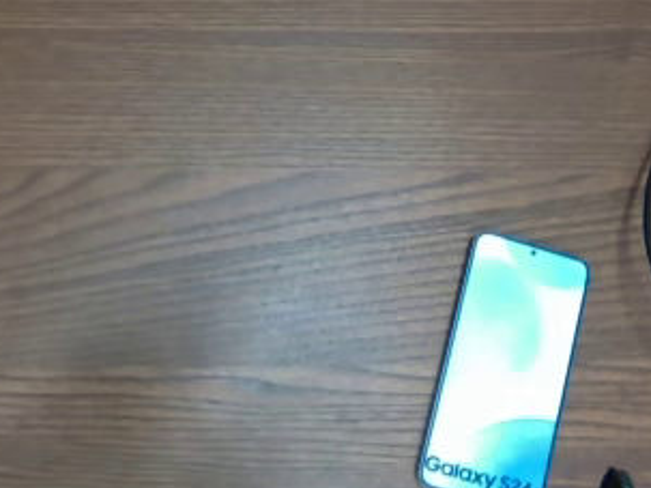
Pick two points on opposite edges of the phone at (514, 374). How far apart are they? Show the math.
Actual span ≈ 7.3 cm
Opposite edges: (445, 360), (563, 385)
Span in pixels = √((563 − 445)² + (385 − 360)²) = 121 px
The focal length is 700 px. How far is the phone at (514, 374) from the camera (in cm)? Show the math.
Distance = focal length × actual span ÷ span in pixels = 700 × 7.3 ÷ 121 = 42.2 cm
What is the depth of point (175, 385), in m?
0.407
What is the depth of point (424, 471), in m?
0.405
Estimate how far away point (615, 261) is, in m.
0.441
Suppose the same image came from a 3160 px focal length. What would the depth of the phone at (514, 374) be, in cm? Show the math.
Distance = focal length × actual span ÷ span in pixels = 3160 × 7.3 ÷ 121 = 190.6 cm
